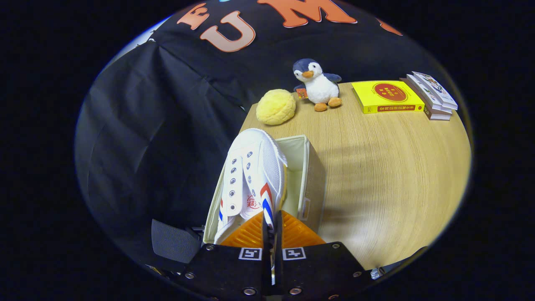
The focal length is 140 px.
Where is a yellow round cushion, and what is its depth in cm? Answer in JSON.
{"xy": [276, 107], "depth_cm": 44.8}
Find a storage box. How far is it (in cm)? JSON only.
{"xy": [310, 176], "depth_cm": 20.8}
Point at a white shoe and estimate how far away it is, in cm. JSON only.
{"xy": [251, 179], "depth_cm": 14.7}
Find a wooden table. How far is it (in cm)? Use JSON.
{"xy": [388, 167], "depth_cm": 25.0}
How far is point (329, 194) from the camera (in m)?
0.304
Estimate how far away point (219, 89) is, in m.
0.826
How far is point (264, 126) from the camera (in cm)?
57.5
